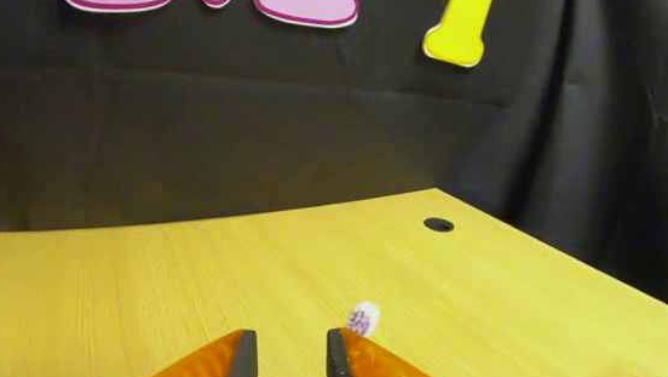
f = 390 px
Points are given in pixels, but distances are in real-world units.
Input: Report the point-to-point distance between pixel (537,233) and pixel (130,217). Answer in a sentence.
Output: distance from pixel (537,233) to pixel (130,217) is roughly 86.0 cm
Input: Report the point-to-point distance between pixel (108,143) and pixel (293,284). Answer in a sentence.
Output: distance from pixel (108,143) to pixel (293,284) is roughly 26.9 cm
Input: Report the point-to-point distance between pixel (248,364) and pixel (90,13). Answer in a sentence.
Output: distance from pixel (248,364) to pixel (90,13) is roughly 36.9 cm
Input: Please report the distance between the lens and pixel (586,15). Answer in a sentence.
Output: The photo places pixel (586,15) at a depth of 67.3 cm.
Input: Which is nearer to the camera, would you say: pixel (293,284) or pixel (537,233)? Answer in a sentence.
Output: Between pixel (293,284) and pixel (537,233), the one more in the foreground is pixel (293,284).
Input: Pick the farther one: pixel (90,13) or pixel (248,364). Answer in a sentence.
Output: Of the pair pixel (90,13) and pixel (248,364), the one farther out is pixel (90,13).
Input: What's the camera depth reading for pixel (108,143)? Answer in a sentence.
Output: Relative to the camera, pixel (108,143) sits at a depth of 36.9 cm.
